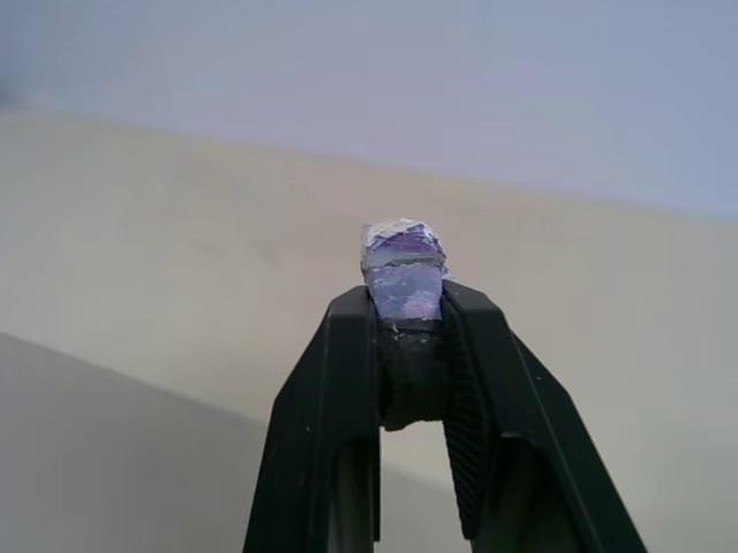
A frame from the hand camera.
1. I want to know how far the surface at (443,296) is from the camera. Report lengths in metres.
0.08 m
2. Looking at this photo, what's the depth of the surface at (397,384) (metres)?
0.08 m
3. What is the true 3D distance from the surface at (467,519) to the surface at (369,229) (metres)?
0.06 m
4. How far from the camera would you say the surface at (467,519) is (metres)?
0.07 m
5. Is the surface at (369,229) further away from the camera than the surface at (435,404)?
yes
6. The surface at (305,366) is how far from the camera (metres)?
0.07 m
